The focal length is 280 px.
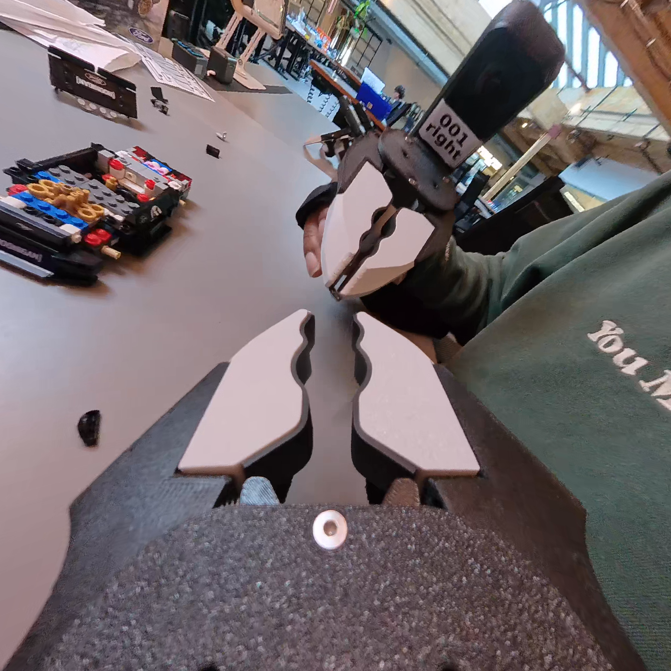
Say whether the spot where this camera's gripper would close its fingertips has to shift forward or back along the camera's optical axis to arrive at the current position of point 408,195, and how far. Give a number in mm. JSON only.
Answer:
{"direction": "forward", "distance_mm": 53}

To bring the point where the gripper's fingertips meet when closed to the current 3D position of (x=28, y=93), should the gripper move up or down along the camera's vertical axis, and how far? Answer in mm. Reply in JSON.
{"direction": "up", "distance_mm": 199}

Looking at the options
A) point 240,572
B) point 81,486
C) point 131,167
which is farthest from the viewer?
point 131,167

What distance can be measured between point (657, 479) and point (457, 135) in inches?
8.91

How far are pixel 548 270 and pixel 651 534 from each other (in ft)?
0.81

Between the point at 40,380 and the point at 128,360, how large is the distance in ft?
0.11

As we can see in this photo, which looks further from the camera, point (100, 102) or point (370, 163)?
point (100, 102)

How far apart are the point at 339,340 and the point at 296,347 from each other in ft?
0.58

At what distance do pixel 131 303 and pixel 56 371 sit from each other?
57mm

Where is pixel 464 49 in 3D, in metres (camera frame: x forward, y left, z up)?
(4.728, -2.163, 4.810)

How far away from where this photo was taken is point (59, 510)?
10.8 centimetres

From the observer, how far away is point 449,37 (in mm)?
4800

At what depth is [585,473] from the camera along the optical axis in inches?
6.11

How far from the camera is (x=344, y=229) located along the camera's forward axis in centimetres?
15.4

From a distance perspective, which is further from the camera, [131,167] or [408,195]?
[131,167]

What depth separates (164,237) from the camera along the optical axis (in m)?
0.23

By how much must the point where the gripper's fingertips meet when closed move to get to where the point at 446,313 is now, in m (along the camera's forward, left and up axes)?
(0.222, -0.146, 0.019)

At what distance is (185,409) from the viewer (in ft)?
0.25

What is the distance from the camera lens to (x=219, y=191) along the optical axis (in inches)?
12.61

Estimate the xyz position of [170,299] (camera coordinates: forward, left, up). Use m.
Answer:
(0.195, 0.114, 0.025)

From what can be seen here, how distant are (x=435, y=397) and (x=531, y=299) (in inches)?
9.50

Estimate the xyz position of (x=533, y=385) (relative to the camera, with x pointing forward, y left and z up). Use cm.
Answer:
(20.7, -14.6, -3.7)

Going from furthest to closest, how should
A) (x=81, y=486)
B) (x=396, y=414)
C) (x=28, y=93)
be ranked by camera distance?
(x=28, y=93)
(x=81, y=486)
(x=396, y=414)

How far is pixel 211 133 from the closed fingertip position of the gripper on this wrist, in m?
0.42

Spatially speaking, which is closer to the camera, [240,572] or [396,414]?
[240,572]

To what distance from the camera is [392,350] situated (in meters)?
0.10

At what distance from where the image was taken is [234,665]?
0.118 ft
